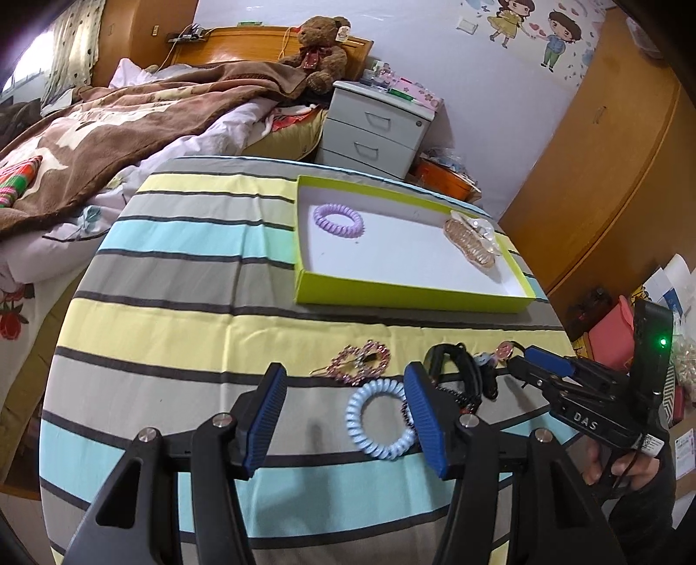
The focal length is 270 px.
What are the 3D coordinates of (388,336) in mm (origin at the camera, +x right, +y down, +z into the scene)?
(35, 29, 208)

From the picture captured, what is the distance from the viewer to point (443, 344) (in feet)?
0.651

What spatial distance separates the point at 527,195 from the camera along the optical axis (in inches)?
41.48

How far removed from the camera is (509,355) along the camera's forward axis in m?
0.220

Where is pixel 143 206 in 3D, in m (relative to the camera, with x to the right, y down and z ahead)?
(-0.218, -0.101, 0.217)

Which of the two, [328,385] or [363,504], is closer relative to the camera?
[363,504]

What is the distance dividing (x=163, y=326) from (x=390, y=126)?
3.302 ft

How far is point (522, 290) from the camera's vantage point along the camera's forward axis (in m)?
0.283

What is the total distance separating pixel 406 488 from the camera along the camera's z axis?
5.36 inches

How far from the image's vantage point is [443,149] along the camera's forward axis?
46.03 inches

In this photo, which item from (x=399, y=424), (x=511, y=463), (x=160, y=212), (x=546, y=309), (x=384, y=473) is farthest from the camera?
(x=546, y=309)

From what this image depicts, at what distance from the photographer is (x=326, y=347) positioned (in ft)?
0.612

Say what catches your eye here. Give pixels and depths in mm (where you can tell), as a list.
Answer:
- lime-green box (392, 296): 208 mm
- striped cloth (183, 270): 188 mm
- purple coil hair tie (338, 220)
- brown blanket (109, 131)
- light blue coil tie (379, 420)

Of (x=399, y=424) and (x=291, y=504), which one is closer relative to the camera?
(x=291, y=504)

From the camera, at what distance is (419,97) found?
93.6 centimetres

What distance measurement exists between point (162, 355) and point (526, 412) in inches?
12.11

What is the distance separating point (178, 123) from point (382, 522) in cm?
86.2

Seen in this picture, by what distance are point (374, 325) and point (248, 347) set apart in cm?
9.8
